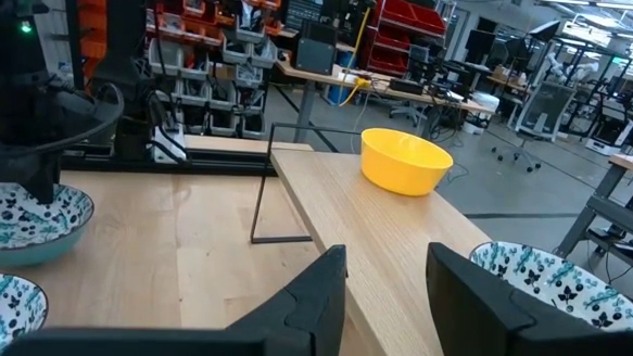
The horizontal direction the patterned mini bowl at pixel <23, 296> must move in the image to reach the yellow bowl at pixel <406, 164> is right.
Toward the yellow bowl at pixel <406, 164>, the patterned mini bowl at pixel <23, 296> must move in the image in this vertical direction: up.
